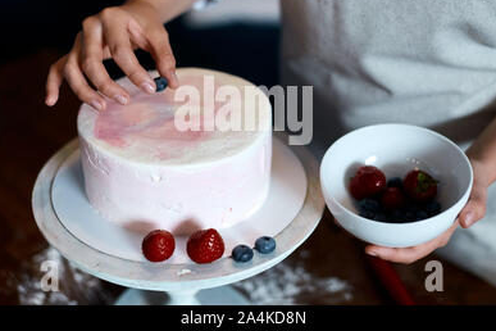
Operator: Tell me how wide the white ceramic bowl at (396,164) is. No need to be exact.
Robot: That'd be about 6 inches.
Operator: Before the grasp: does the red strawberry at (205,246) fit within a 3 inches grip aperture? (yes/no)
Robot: Yes.
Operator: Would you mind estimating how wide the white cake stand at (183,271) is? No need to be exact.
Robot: roughly 10 inches
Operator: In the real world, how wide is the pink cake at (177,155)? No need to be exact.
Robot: Looks like 7 inches.
